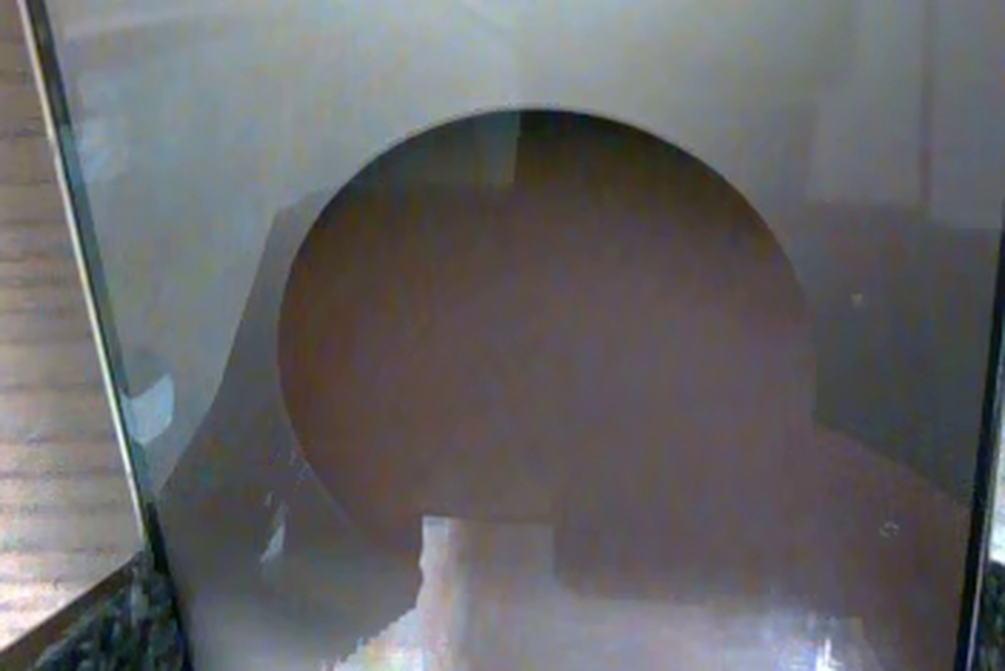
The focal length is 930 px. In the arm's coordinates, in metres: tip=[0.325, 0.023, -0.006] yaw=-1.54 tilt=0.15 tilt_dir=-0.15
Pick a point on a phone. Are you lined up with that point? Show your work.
Phone: at (541, 58)
Where the gripper would land: (586, 614)
Error right in the picture ≈ -0.004 m
Error up in the picture ≈ 0.056 m
Picture right, in the arm's axes = (cos(yaw), sin(yaw)) = (cos(-1.54), sin(-1.54)) = (0.031, -1.000)
Picture up, in the arm's axes = (-sin(yaw), cos(yaw)) = (1.000, 0.031)
Move = error right × picture right + error up × picture up = -0.004 × (0.031, -1.000) + 0.056 × (1.000, 0.031) = (0.056, 0.006) m
Target = tip + move = (0.325, 0.023) + (0.056, 0.006) = (0.381, 0.029) m
Length of the move = √(0.056² + 0.006²) = 0.056 m
Lined up (within 0.02 m)? 0.056 ≥ 0.02, so no
